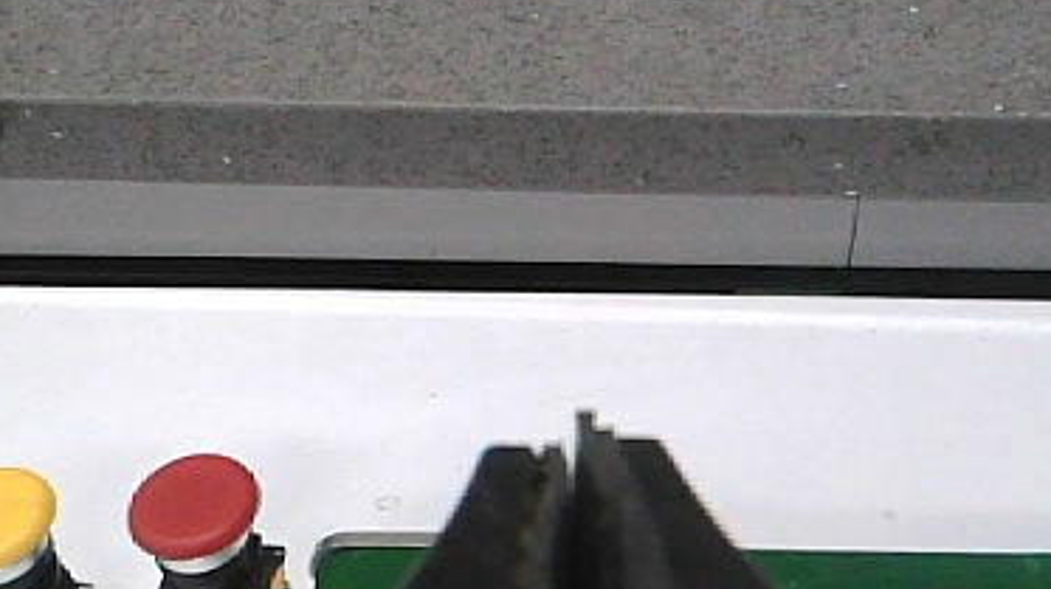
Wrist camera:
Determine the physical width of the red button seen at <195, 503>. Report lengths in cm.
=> approximately 3.8 cm
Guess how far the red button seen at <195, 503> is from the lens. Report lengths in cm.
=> approximately 41.8 cm
